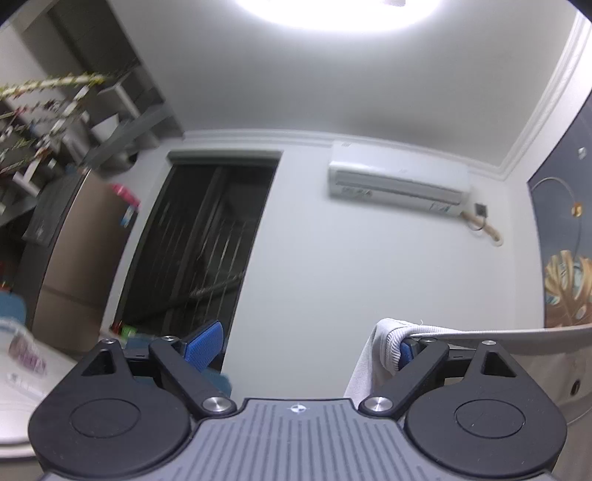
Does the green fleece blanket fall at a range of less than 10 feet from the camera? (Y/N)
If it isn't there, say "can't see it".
can't see it
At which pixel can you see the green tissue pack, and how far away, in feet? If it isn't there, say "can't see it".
can't see it
How far back from the lens is the spot at (345, 58)? No need to be exact.
The spot at (345, 58) sits 4 feet from the camera.
Point to a dark doorway. If it isn't there, say "can't see it".
(199, 252)
Check which of the spot at (229, 232) and the air conditioner is farther from the camera. If it isn't there, say "can't see it".
Of the spot at (229, 232) and the air conditioner, the more remote from the camera is the spot at (229, 232).
